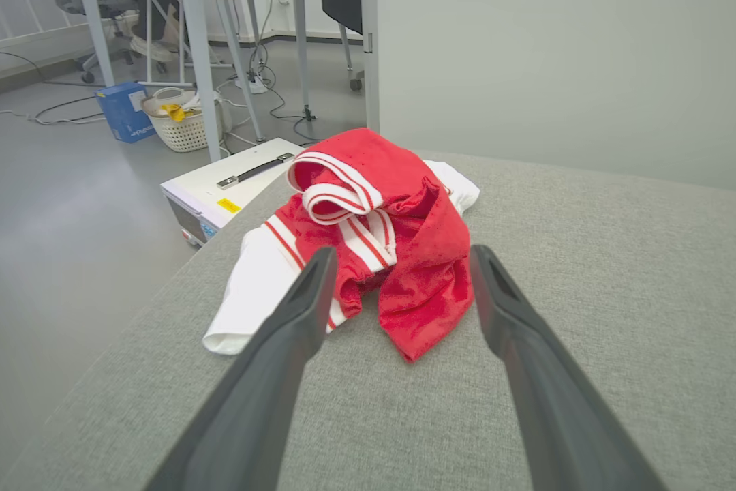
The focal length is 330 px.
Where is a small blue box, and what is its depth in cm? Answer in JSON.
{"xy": [119, 97], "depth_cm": 107.5}
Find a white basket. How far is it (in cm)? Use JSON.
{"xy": [182, 134], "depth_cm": 103.6}
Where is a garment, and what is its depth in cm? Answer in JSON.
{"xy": [394, 210], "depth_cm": 21.7}
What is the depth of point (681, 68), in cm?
47.7
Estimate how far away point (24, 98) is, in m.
1.540
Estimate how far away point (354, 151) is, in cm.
24.3
